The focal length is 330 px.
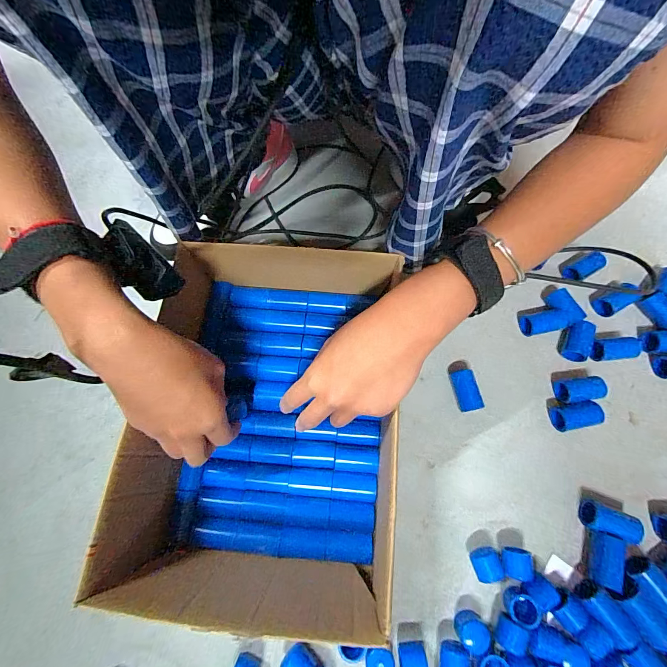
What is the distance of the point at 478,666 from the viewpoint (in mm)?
295

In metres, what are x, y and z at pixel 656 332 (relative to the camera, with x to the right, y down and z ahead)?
(0.378, -0.001, 0.392)

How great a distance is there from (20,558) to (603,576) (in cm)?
57.8

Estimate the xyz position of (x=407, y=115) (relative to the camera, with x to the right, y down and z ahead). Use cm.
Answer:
(3.9, -11.5, 17.7)

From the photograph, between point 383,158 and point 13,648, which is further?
point 383,158

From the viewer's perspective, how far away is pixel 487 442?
1.223 feet

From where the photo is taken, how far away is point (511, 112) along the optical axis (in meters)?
0.140

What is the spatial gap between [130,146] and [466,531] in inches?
17.38

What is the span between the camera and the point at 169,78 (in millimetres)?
200

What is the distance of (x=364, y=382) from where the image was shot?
0.251 m

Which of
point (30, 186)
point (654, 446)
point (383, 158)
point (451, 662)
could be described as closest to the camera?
point (30, 186)

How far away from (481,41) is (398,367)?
0.599ft

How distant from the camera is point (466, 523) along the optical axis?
0.346 meters

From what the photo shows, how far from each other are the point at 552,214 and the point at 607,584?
1.116 ft

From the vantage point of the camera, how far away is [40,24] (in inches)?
5.84

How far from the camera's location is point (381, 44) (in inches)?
5.91

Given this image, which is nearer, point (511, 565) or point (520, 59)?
point (520, 59)

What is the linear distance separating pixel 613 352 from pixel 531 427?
0.132 meters

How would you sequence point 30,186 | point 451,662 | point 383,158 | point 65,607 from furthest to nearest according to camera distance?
point 383,158 → point 65,607 → point 451,662 → point 30,186

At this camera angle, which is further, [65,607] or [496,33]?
[65,607]

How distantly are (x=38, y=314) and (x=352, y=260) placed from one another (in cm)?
42.1

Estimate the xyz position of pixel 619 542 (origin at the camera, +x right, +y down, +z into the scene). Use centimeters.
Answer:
(27.3, 19.9, 32.0)

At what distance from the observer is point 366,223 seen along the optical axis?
1.573ft
